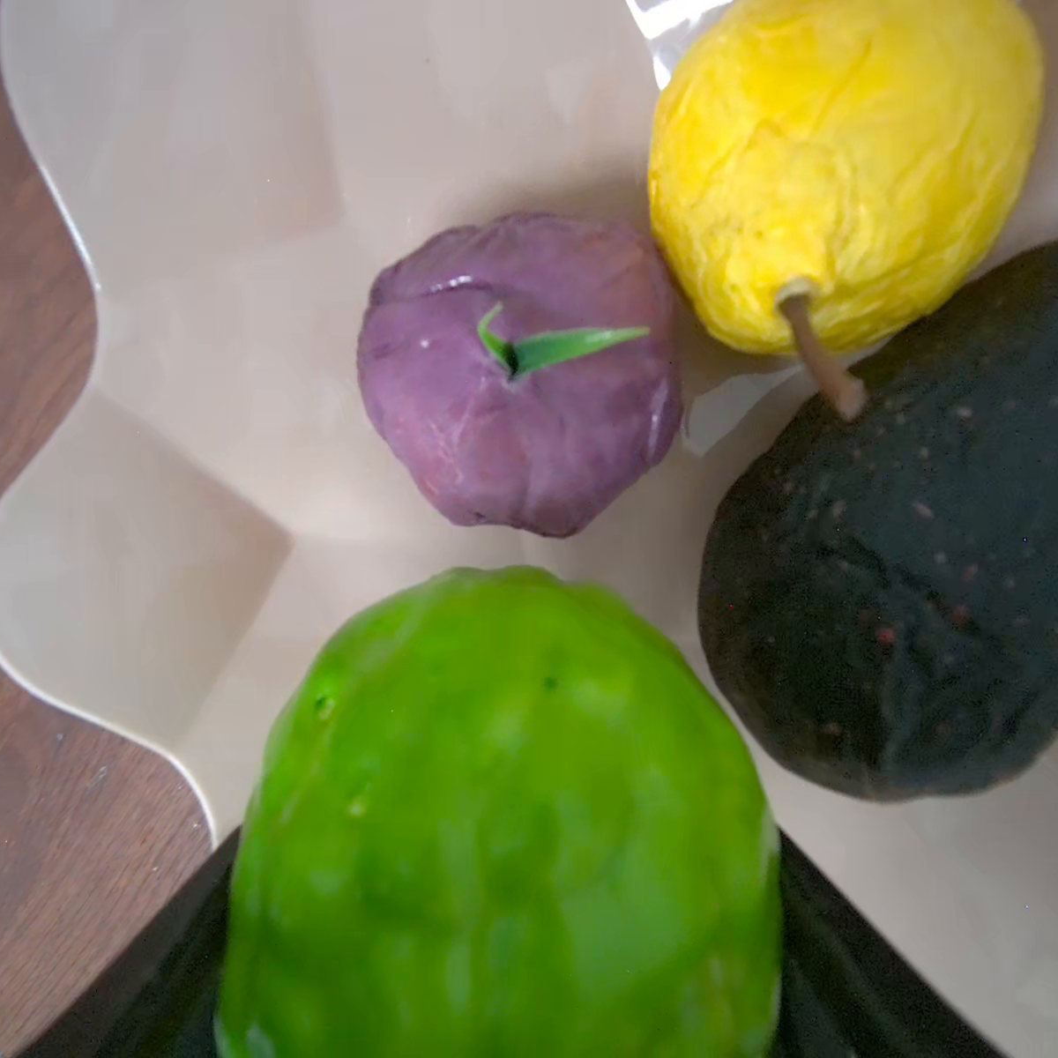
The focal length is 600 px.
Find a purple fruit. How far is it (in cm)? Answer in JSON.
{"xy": [515, 332], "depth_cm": 9.1}
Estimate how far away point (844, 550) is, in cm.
8.7
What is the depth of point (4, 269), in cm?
18.8
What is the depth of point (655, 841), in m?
0.06
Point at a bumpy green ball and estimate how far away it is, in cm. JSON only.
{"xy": [503, 887], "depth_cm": 6.0}
